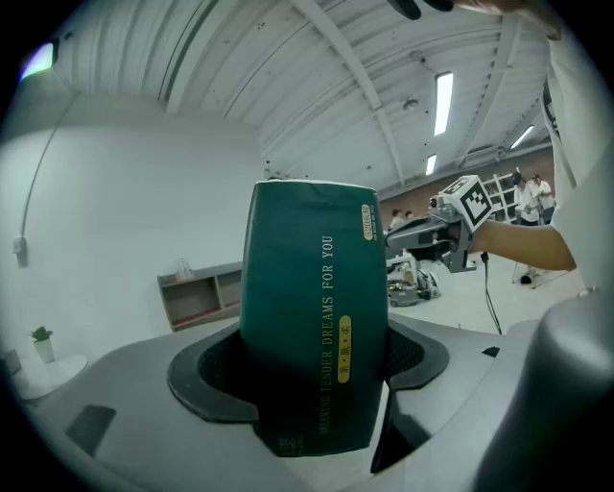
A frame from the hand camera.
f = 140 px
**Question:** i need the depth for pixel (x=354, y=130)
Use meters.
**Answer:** It's about 1.860 meters away.

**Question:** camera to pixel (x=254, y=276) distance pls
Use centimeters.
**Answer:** It's roughly 8.6 centimeters from the lens.

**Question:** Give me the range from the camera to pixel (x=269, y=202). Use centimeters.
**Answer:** That's 9.4 centimeters.

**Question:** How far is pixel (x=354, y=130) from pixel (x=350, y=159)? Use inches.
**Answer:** I get 33.2 inches.

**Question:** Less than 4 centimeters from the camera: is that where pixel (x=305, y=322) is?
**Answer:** No.

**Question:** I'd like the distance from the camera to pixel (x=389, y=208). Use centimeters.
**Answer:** 463.1 centimeters.

